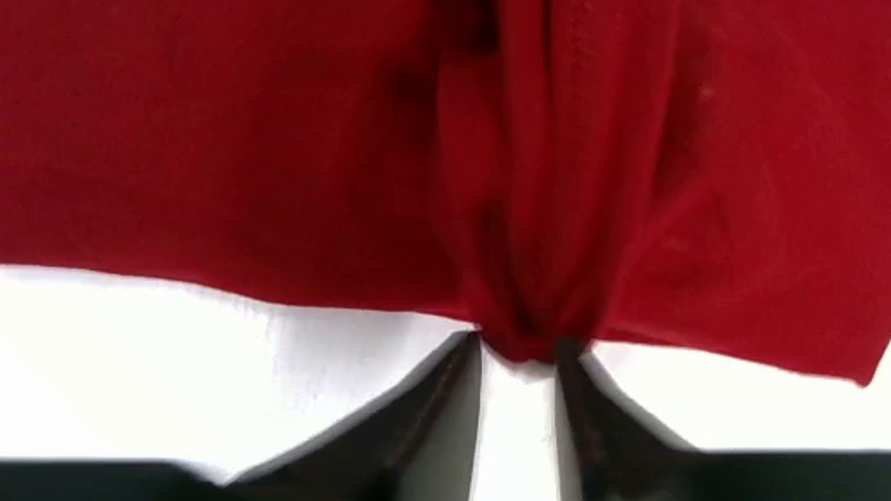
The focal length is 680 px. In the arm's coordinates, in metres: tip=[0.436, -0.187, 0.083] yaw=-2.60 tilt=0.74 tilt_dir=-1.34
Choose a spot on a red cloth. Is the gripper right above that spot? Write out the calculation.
Red cloth: at (663, 94)
Where the gripper would land: (517, 348)
Offset right in the picture ≈ 0.034 m
Offset up in the picture ≈ 0.055 m
Picture right, in the arm's axes = (cos(yaw), sin(yaw)) = (cos(-2.60), sin(-2.60)) = (-0.857, -0.516)
Picture up, in the arm's axes = (-sin(yaw), cos(yaw)) = (0.516, -0.857)
Move = offset right * picture right + offset up * picture up = 0.034 * (-0.857, -0.516) + 0.055 * (0.516, -0.857) = (-0.001, -0.065) m
New position = tip + move = (0.436, -0.187) + (-0.001, -0.065) = (0.435, -0.252) m
Length of the move = sqrt((-0.001)^2 + (-0.065)^2) = 0.065 m
Lined up (within 0.02 m)? 0.065 >= 0.02, so no
